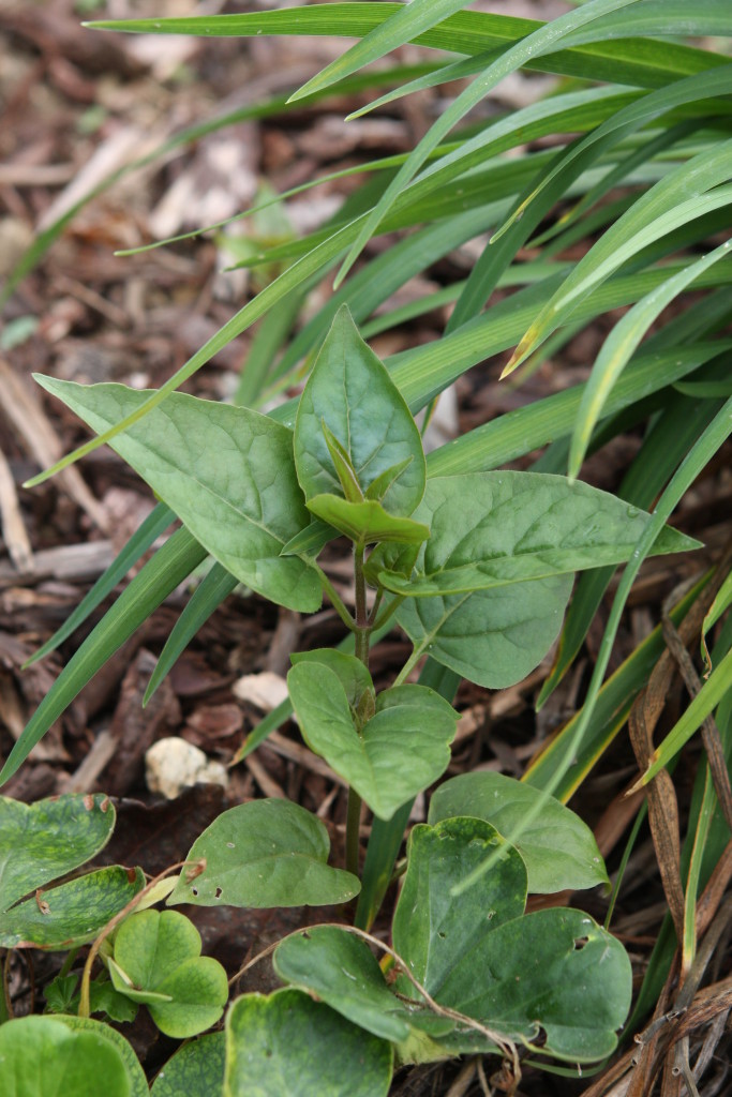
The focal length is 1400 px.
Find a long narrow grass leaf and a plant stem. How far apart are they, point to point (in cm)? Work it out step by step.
Long narrow grass leaf: at (109, 577), depth: about 35.2 cm
Plant stem: at (362, 656), depth: about 32.4 cm
Gap in the image plane: about 6.6 cm
Depth gap = 35.2 - 32.4 = 2.8 cm
Distance = sqrt(gap in the image plane^2 + depth gap^2) = sqrt(6.6^2 + 2.8^2) = 7.2 cm
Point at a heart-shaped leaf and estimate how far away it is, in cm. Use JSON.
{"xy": [519, 531], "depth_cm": 30.9}
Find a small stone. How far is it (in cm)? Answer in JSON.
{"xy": [180, 768], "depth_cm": 41.0}
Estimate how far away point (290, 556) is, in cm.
31.0
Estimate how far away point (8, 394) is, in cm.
54.9
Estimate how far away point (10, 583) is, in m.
0.474
